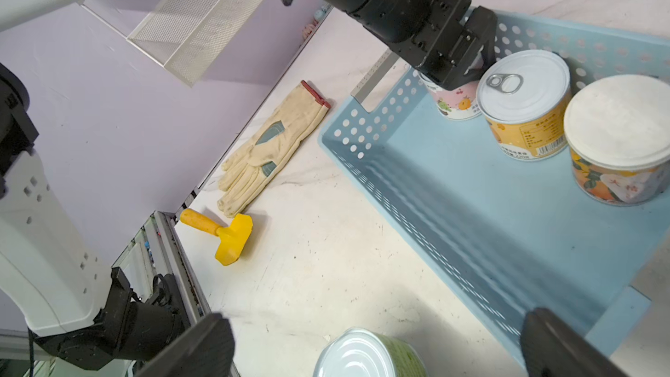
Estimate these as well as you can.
Is the separation between the blue basket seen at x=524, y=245 and the tool tip below 15 inches? -> Yes.
Based on this wrist cam shot, is the pink can seen at x=457, y=103 left of where the TCP is now? -> No.
Would the gripper have to move left or right to meet the white-topped can seen at x=524, y=84? -> Right.
What forward distance along the gripper's axis separates the fingertips from the pink can seen at x=457, y=103? -> 10.3 inches.
